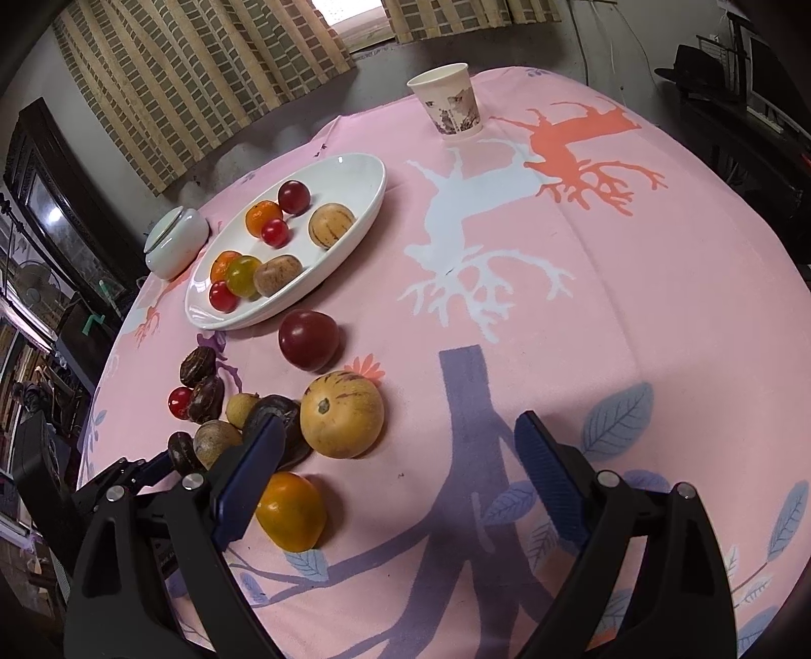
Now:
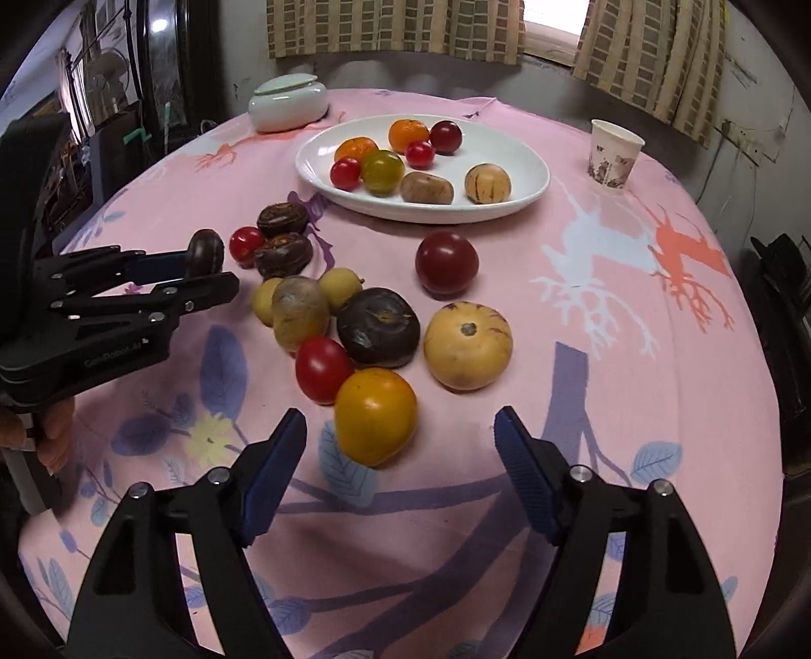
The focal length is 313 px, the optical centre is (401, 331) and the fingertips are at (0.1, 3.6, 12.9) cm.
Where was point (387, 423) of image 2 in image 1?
[284, 521]
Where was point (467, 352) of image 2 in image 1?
[326, 429]
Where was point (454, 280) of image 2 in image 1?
[321, 352]
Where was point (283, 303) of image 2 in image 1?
[199, 453]
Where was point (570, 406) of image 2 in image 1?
[476, 415]
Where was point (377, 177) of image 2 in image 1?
[242, 286]
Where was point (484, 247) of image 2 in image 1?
[351, 289]
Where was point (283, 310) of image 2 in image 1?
[203, 458]
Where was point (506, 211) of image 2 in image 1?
[354, 240]
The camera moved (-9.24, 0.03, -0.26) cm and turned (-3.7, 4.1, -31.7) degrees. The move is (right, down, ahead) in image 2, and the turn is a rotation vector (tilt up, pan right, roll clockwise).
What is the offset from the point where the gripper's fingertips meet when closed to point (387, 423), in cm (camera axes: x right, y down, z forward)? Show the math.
Match in image 1: (284, 521)
Lens distortion: too large to triangulate
Depth ≈ 12.0 cm
Right of the camera ≈ -0.6 cm
Down from the camera ≈ 3.7 cm
Offset = (right, down, depth) - fingertips = (-0.6, 3.7, 12.0) - (0.1, 3.6, 12.9) = (-0.7, 0.1, -0.9) cm
If I closed now, would that point be between the fingertips? yes
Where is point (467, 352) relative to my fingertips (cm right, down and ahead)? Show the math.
Match in image 1: (326, 429)
Lens distortion: small
Corrected for the turn = (326, 429) rotated by (3.7, -4.1, 31.7) degrees = (268, 350)
Shift in x = 268 - 467 = -199 px
Pixels from centre = 268 - 401 = -133 px
Depth = (focal length × move right - pixels from centre × move ahead) / shift = (313 × (-9.24) - (-133) × (-0.26)) / (-199) = (-2892.12 - 34.58) / (-199) = -2926.7 / (-199) = 14.7 cm
Right of the camera = (x - centre x) × depth / focal length = (467 - 401) × 14.7 / 313 = 3.1 cm
Down from the camera = (y - centre y) × depth / focal length = (352 - 331) × 14.7 / 313 = 1.0 cm
Offset = (right, down, depth) - fingertips = (3.1, 1.0, 14.7) - (0.1, 3.6, 12.9) = (3.0, -2.6, 1.8) cm
If I closed now, would that point be between the fingertips? no
